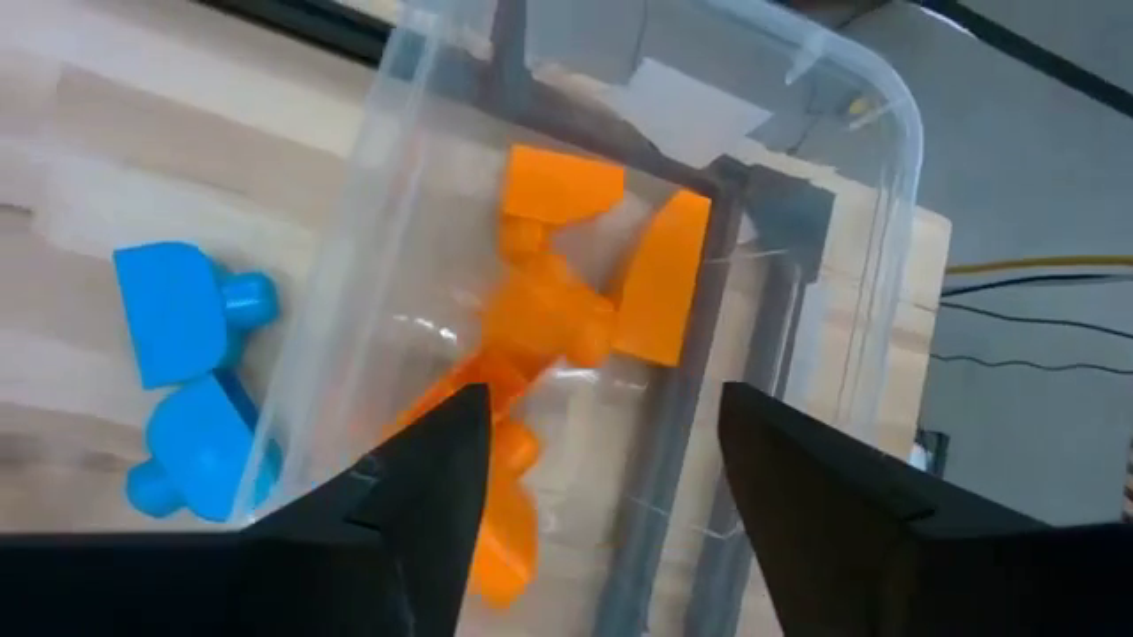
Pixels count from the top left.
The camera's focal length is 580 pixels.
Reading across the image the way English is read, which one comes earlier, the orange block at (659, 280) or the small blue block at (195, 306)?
the small blue block

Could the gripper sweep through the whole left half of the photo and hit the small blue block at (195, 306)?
yes

